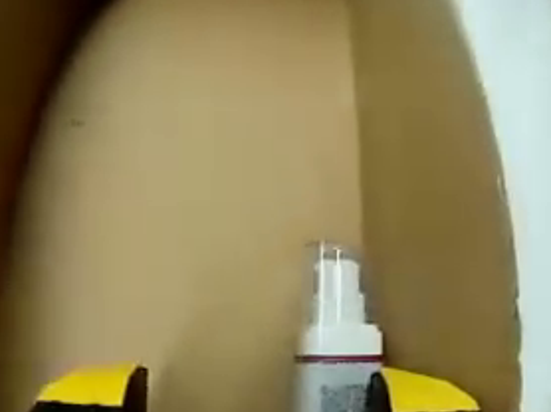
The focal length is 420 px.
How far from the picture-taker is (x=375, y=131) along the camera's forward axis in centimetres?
17.0

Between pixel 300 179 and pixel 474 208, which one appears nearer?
pixel 474 208

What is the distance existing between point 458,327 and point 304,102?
0.399ft

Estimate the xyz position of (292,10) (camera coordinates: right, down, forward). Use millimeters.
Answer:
(10, -104, 206)

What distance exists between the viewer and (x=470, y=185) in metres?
0.106

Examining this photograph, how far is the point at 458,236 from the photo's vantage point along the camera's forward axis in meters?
0.110

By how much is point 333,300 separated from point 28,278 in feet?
0.377

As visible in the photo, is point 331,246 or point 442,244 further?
point 331,246

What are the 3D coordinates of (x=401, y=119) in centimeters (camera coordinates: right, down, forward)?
(4.7, -3.1, 14.7)

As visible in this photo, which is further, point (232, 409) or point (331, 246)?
point (331, 246)

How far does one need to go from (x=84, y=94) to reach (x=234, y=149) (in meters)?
0.074

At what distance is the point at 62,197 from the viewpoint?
6.02 inches

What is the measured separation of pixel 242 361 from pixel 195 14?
0.539 ft

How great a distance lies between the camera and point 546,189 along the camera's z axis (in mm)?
206

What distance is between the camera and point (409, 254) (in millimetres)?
136

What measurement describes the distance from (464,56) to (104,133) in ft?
0.465

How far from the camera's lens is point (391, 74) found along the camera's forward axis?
156mm

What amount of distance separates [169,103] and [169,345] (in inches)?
3.99

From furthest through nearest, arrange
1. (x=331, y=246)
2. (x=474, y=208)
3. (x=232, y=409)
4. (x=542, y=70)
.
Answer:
(x=542, y=70), (x=331, y=246), (x=232, y=409), (x=474, y=208)

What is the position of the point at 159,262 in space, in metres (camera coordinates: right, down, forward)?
(-0.044, 0.022, 0.153)

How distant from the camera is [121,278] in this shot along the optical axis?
0.148 metres

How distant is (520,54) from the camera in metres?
0.242

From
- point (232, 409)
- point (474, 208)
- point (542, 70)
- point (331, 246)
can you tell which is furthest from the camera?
point (542, 70)
